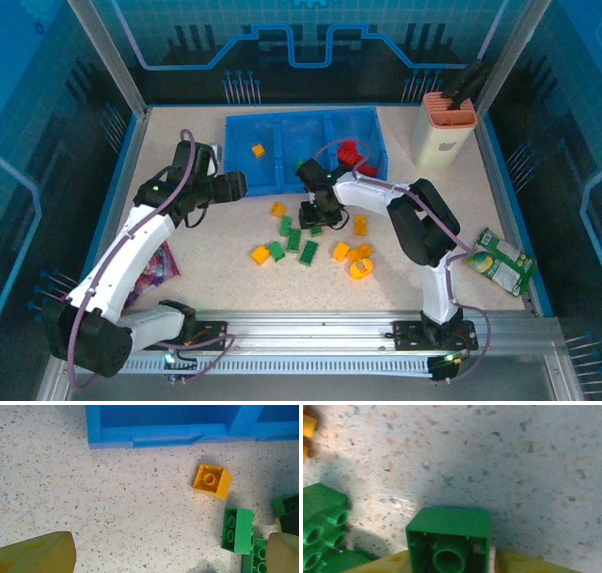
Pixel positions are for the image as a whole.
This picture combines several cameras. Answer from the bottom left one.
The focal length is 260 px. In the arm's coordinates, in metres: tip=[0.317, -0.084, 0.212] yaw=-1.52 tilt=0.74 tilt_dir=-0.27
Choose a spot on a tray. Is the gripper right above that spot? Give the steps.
Tray: pixel (166, 434)
Going straight down, the gripper lands at: (119, 522)
Error right in the picture ≈ 0.036 m
Error up in the picture ≈ 0.085 m
Picture right, in the arm's axes = (cos(yaw), sin(yaw)) = (cos(-1.52), sin(-1.52)) = (0.051, -0.999)
Picture up, in the arm's axes = (-sin(yaw), cos(yaw)) = (0.999, 0.051)
Move = error right × picture right + error up × picture up = 0.036 × (0.051, -0.999) + 0.085 × (0.999, 0.051) = (0.087, -0.032) m
Goal = tip + move = (0.317, -0.084) + (0.087, -0.032) = (0.404, -0.116) m
Length of the move = √(0.087² + (-0.032)²) = 0.093 m
Lined up (within 0.02 m)? 0.093 ≥ 0.02, so no
